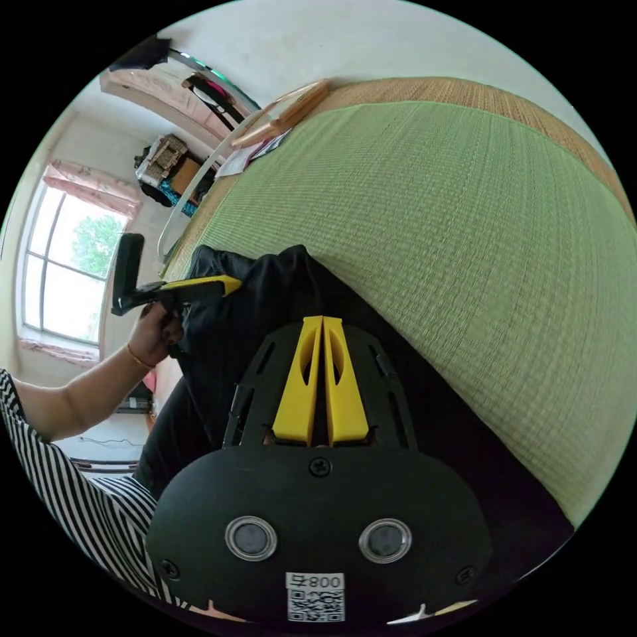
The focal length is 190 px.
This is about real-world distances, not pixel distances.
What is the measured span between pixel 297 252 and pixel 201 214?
36.57 inches

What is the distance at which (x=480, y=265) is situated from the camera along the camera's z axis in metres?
0.19

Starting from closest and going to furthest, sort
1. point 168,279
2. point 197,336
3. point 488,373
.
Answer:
point 488,373 → point 197,336 → point 168,279

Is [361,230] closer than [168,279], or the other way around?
[361,230]

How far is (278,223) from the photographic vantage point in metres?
0.41

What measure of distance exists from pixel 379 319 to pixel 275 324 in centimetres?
16.4

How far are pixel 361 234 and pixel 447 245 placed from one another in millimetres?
138

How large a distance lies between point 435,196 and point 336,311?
0.25 meters

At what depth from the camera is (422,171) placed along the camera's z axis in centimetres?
24.4

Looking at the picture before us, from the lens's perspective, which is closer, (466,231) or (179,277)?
(466,231)

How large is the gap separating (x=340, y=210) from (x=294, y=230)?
10.7cm

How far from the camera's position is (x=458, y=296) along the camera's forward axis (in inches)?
7.97

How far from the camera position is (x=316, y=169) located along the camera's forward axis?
15.26 inches

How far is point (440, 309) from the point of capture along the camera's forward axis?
0.21 meters

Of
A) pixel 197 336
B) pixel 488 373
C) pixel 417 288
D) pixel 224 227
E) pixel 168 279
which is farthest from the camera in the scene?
pixel 168 279

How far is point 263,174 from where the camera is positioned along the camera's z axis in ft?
1.74

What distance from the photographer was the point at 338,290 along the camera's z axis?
0.27m

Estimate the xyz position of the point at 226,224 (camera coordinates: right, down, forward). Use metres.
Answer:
(-0.335, -0.356, 0.563)

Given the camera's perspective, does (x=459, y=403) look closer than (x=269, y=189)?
Yes

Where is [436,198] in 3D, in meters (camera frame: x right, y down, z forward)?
(0.187, -0.204, 0.229)

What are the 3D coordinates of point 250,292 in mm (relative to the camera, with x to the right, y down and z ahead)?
(-137, -62, 346)

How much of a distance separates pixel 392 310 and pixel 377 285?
0.04 meters

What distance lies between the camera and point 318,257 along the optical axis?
1.068 ft
